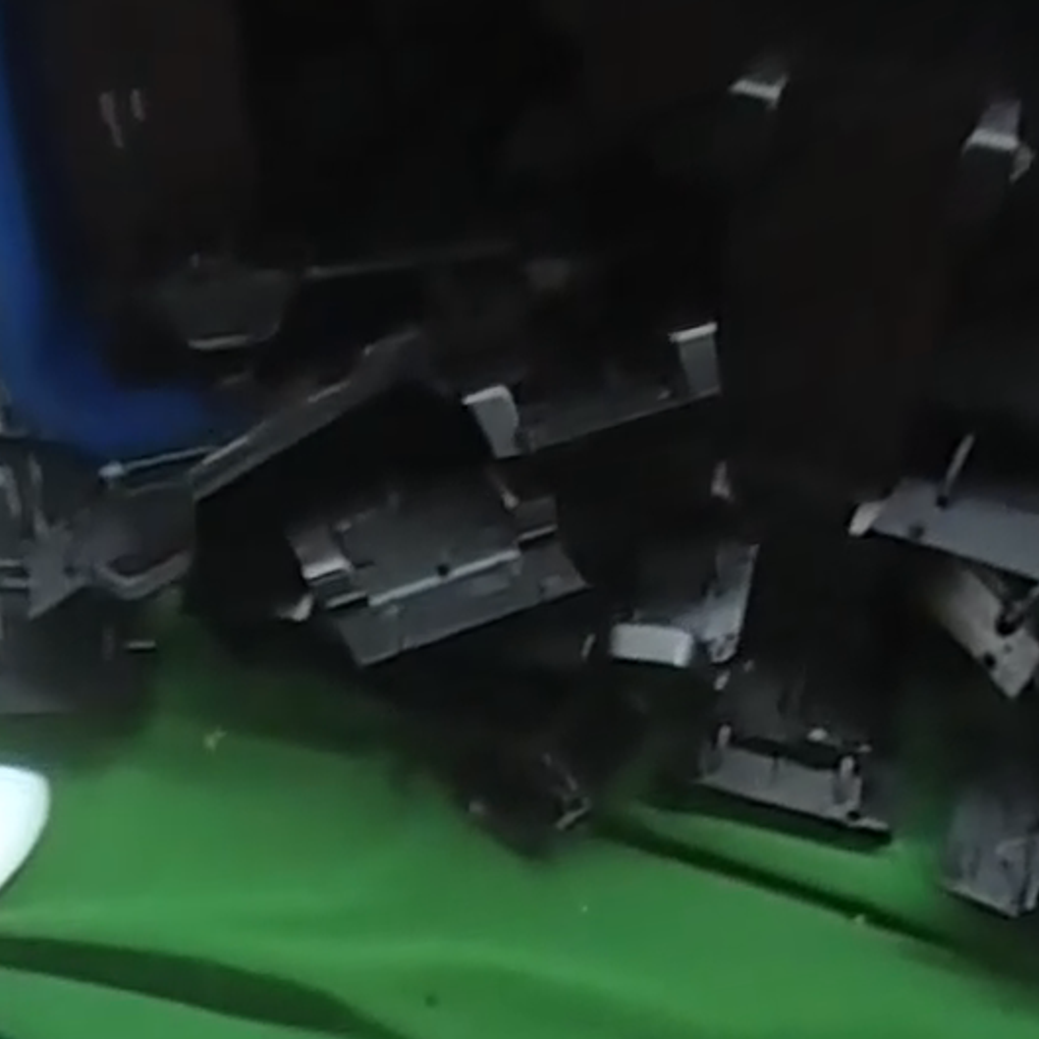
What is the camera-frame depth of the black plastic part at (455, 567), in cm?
43.5
